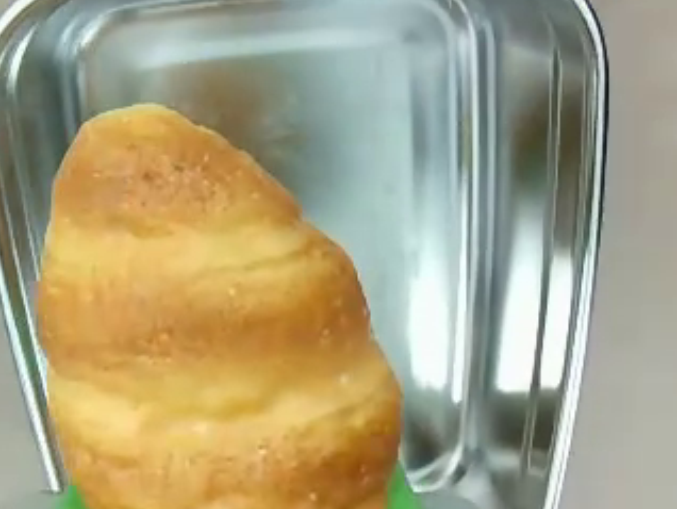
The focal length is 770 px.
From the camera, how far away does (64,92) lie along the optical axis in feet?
0.603

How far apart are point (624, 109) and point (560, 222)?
6.2 centimetres

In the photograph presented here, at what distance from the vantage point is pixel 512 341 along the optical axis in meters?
0.208

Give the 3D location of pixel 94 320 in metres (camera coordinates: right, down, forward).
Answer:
(-0.030, 0.008, 0.093)

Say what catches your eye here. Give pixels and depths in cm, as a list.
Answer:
- bread (216, 392): 9.3 cm

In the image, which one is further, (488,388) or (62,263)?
(488,388)

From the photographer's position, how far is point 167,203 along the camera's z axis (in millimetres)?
94

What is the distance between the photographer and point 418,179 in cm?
21.0

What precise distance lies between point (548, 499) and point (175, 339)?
0.139 metres

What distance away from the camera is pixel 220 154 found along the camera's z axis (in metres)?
0.100

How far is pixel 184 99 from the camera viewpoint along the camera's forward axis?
0.191 metres

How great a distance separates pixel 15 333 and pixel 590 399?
0.188 m

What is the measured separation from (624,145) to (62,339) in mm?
177

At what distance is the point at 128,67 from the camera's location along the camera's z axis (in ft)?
0.608

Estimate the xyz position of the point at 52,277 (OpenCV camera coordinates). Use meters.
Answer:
(-0.038, 0.003, 0.097)

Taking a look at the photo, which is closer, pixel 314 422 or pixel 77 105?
pixel 314 422

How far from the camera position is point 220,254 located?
9.4 centimetres

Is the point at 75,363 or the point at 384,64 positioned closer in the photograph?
the point at 75,363
